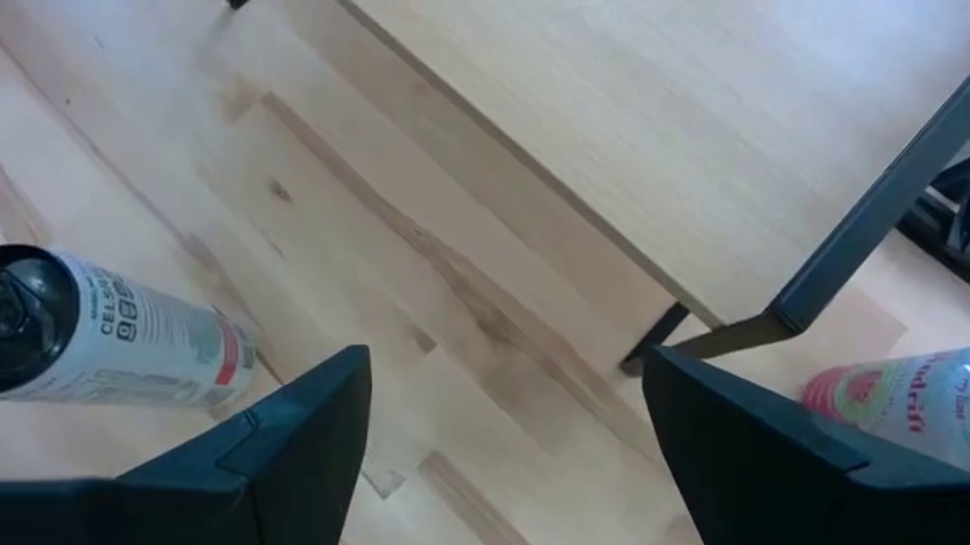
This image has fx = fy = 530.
Prompt: After a 90-degree clockwise rotation of the image, is the dark lid at (16, 321) positioned above or below the pink can at (909, 406)?
Response: Above

Prompt: Swiping on a touchscreen showing this image from the pink can at (909, 406) straight over to the dark lid at (16, 321), would the swipe go left or right?
Response: Left

